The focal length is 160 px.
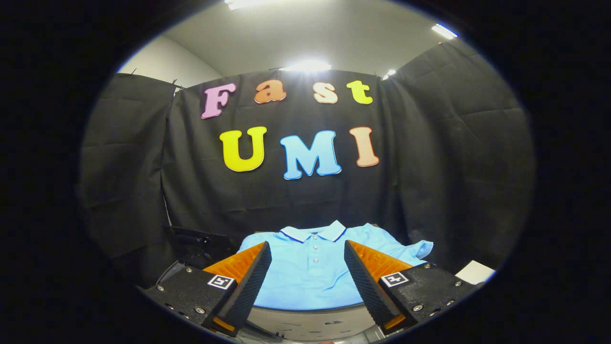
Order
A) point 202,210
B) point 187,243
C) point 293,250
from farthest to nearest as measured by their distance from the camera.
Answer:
point 202,210 > point 187,243 > point 293,250

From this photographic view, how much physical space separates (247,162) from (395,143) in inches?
38.85

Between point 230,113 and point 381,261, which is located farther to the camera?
point 230,113

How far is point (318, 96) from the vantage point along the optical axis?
3.162 feet

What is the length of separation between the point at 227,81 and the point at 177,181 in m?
0.939

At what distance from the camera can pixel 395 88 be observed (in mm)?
847

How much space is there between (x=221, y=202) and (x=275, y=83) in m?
1.033

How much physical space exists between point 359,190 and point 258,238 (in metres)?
0.728

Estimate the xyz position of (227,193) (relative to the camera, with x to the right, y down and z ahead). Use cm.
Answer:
(-51.4, 10.7, 88.3)

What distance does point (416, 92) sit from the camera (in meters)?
0.669

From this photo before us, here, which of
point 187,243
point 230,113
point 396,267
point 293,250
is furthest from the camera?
point 230,113

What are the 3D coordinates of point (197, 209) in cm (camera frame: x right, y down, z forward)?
(-73.0, 22.8, 80.5)

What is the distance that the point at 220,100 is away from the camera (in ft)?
2.858

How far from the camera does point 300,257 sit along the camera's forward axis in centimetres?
27.8

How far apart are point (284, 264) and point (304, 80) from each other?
1.241m

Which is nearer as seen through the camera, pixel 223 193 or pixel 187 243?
pixel 187 243

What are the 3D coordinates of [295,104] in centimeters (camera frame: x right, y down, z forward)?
(-9.9, -56.4, 93.8)

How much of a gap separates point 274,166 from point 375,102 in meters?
0.915

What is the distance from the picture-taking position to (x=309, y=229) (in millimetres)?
398

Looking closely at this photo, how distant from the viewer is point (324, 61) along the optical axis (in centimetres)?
189.3

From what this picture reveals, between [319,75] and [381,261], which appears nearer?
[381,261]

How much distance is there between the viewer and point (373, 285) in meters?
0.065

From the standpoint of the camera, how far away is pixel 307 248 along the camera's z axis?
309mm
